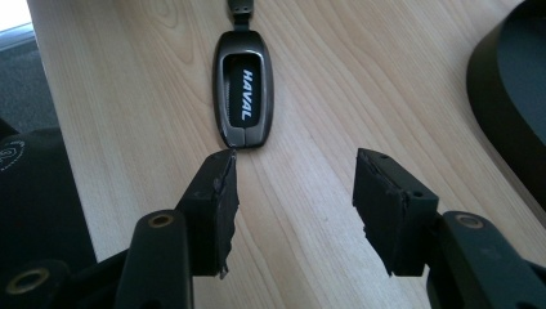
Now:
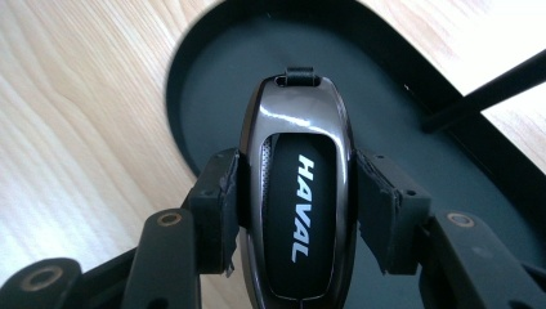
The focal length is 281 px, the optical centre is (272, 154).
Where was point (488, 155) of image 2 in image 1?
out of view
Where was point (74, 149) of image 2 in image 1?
[372, 95]
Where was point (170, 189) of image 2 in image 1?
[462, 148]
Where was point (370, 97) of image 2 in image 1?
out of view
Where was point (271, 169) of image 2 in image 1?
moved
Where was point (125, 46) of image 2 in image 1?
[412, 20]
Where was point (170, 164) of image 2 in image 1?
[460, 126]
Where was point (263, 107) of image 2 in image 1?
moved
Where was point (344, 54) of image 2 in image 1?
out of view
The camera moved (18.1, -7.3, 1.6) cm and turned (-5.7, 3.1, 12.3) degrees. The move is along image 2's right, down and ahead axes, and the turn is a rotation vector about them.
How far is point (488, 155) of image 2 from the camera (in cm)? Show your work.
Match in image 1: out of view, so can't triangulate
Estimated depth ≈ 18.2 cm
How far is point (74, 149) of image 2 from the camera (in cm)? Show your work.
Match in image 1: (372, 95)
Lens distortion: small
Without the rotation = (372, 95) rotated by (5.7, -3.1, -12.3) degrees = (340, 48)
Shift in x = 340 - 74 = 266 px
Pixels from centre = 340 - 272 = 68 px
Depth = (focal length · move right - pixels from centre · move ahead) / shift = (281 · 18.1 - 68 · 1.6) / 266 = (5086.1 - 108.8) / 266 = 4977.3 / 266 = 18.7 cm
